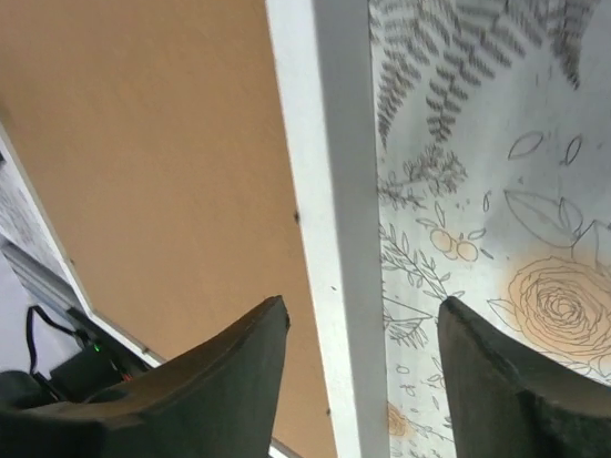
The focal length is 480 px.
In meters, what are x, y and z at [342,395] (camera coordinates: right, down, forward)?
(0.018, 0.082, 0.234)

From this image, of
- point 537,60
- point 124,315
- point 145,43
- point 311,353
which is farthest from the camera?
point 124,315

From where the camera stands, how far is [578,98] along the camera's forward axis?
11.7 centimetres

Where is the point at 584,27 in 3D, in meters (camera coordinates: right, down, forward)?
(0.067, -0.049, 0.109)

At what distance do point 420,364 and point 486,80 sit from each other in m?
0.13

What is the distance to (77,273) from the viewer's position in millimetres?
453

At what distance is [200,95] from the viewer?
20.4cm

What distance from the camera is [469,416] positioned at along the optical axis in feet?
0.31

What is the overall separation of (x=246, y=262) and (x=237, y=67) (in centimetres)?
10.0

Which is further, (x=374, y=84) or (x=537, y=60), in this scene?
(x=374, y=84)

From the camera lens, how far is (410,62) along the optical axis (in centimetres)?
14.6

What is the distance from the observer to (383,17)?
14.6 centimetres

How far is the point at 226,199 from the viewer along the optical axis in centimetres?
22.8

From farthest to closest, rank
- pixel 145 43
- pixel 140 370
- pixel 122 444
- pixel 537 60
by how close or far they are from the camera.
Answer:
pixel 140 370
pixel 145 43
pixel 537 60
pixel 122 444

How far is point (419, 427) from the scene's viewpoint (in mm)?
241

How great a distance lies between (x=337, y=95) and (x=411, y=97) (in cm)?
2.4

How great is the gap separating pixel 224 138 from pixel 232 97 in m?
0.02

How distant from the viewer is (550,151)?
5.04 inches

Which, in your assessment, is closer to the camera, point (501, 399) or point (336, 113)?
point (501, 399)

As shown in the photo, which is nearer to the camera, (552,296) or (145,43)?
(552,296)

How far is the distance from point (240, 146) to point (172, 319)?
0.642 ft

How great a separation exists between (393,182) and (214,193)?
0.311 ft

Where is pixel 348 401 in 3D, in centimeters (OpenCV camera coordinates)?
(2.2, 8.6, 23.3)
